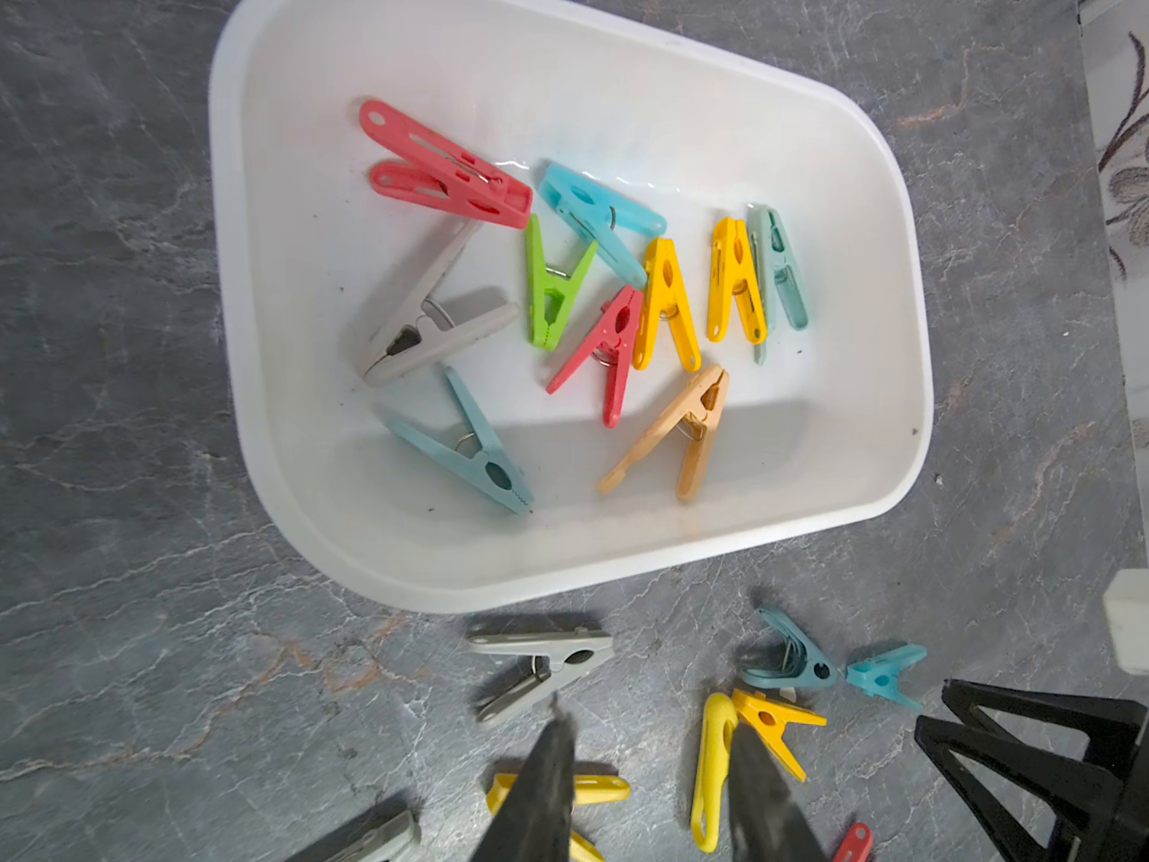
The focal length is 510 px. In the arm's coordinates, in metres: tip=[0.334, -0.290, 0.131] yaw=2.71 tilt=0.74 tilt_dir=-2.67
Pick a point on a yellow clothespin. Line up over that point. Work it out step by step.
Yellow clothespin: at (711, 777)
Going straight down, the gripper lands at: (645, 743)
Gap right in the image ≈ -0.001 m
Gap up in the image ≈ 0.004 m
Image right, in the arm's axes = (cos(yaw), sin(yaw)) = (cos(2.71), sin(2.71)) = (-0.908, 0.418)
Image up, in the arm's axes = (-sin(yaw), cos(yaw)) = (-0.418, -0.908)
Move = gap right × image right + gap up × image up = -0.001 × (-0.908, 0.418) + 0.004 × (-0.418, -0.908) = (-0.001, -0.004) m
Target = tip + move = (0.334, -0.290) + (-0.001, -0.004) = (0.333, -0.294) m
Length of the move = √((-0.001)² + (-0.004)²) = 0.004 m
Lined up before the move (within 0.02 m)? 0.004 < 0.02, so yes
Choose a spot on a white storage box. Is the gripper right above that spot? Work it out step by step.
White storage box: at (241, 333)
Going straight down, the gripper lands at: (645, 743)
Gap right in the image ≈ -0.072 m
Gap up in the image ≈ 0.078 m
Image right, in the arm's axes = (cos(yaw), sin(yaw)) = (cos(2.71), sin(2.71)) = (-0.908, 0.418)
Image up, in the arm's axes = (-sin(yaw), cos(yaw)) = (-0.418, -0.908)
Move = gap right × image right + gap up × image up = -0.072 × (-0.908, 0.418) + 0.078 × (-0.418, -0.908) = (0.033, -0.101) m
Target = tip + move = (0.334, -0.290) + (0.033, -0.101) = (0.367, -0.391) m
Length of the move = √(0.033² + (-0.101)²) = 0.106 m
Lined up (within 0.02 m)? 0.106 ≥ 0.02, so no
